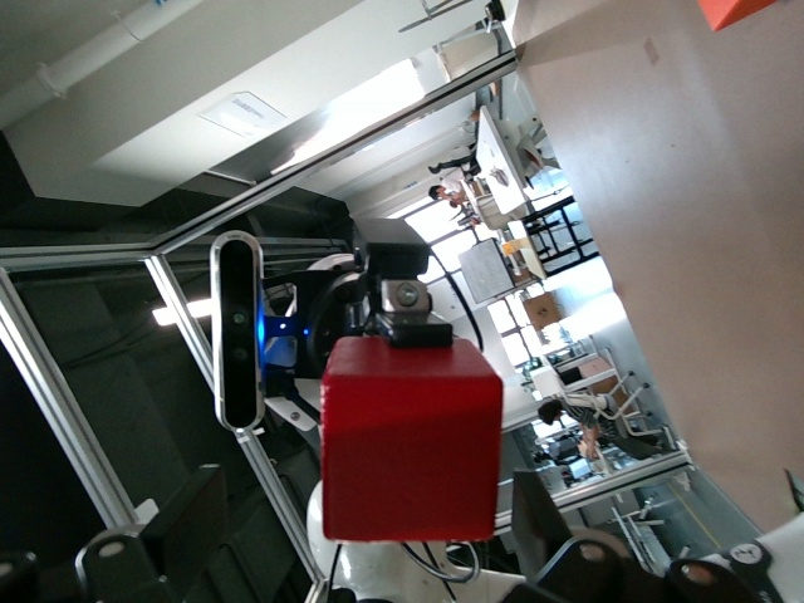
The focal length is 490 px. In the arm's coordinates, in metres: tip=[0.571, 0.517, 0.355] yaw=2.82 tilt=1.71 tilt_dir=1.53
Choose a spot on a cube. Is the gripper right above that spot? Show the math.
Cube: pixel (412, 440)
Going straight down, the gripper lands: right of the picture
Offset right in the picture ≈ -0.035 m
Offset up in the picture ≈ 0.034 m
Picture right, in the arm's axes = (cos(yaw), sin(yaw)) = (cos(2.82), sin(2.82)) = (-0.949, 0.316)
Picture up, in the arm's axes = (-sin(yaw), cos(yaw)) = (-0.316, -0.949)
Move = offset right × picture right + offset up × picture up = -0.035 × (-0.949, 0.316) + 0.034 × (-0.316, -0.949) = (0.022, -0.043) m
Target = tip + move = (0.571, 0.517) + (0.022, -0.043) = (0.593, 0.474) m
Length of the move = √(0.022² + (-0.043)²) = 0.048 m
Lined up (within 0.02 m)? 0.048 ≥ 0.02, so no
